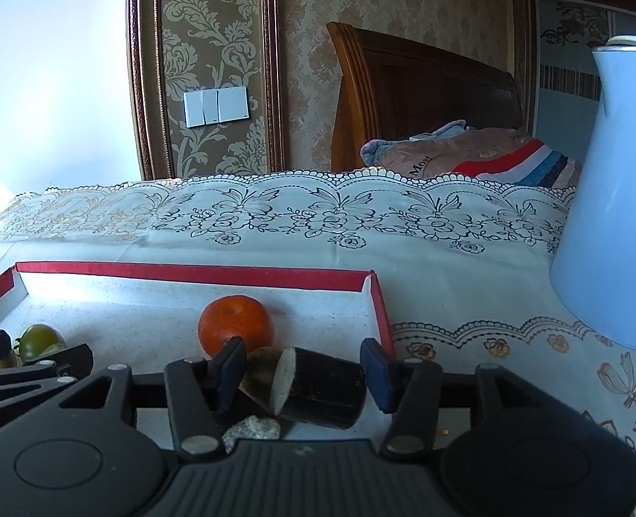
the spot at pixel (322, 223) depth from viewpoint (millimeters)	375
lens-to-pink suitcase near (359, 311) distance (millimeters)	Pink suitcase not visible.
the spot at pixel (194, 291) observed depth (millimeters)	235
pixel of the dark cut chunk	(320, 394)
